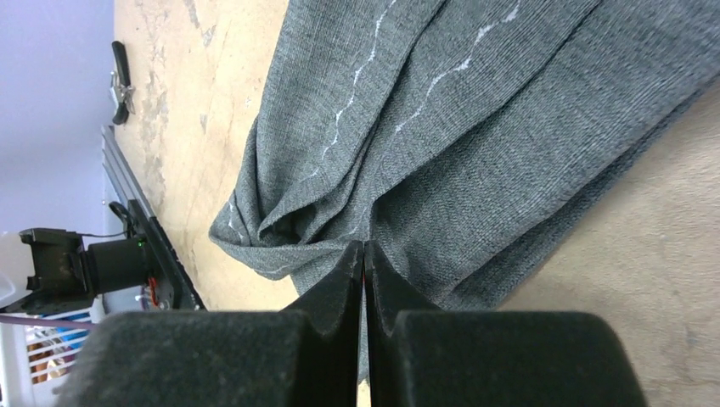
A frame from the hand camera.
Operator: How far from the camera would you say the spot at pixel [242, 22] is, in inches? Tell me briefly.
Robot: The depth of the spot at pixel [242, 22] is 10.1 in.
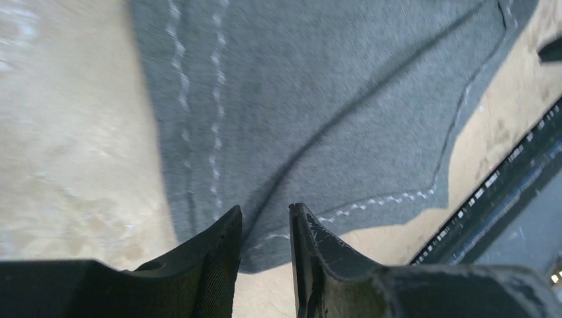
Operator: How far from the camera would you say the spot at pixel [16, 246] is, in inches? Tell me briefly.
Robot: The depth of the spot at pixel [16, 246] is 7.0 in.
